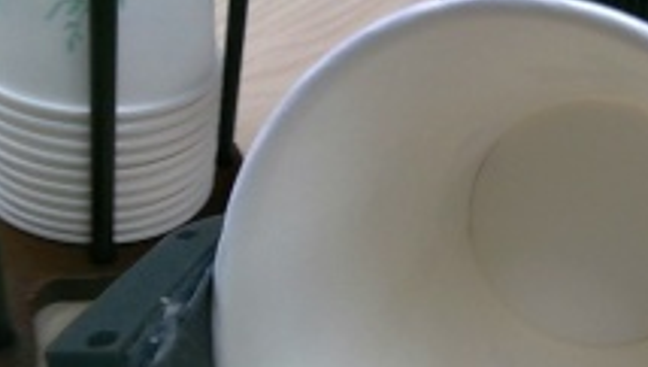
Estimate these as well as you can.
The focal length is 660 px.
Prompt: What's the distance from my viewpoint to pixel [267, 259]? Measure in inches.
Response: Pixel [267, 259] is at a depth of 2.9 inches.

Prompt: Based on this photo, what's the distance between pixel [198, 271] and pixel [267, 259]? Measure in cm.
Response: A string stretched from pixel [198, 271] to pixel [267, 259] would measure 0.8 centimeters.

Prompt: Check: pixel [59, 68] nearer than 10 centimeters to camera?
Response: no

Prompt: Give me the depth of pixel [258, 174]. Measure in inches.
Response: Pixel [258, 174] sits 2.6 inches from the camera.

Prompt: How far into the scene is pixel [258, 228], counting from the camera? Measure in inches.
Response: Pixel [258, 228] has a depth from the camera of 2.8 inches.

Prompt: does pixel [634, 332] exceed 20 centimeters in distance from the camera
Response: no

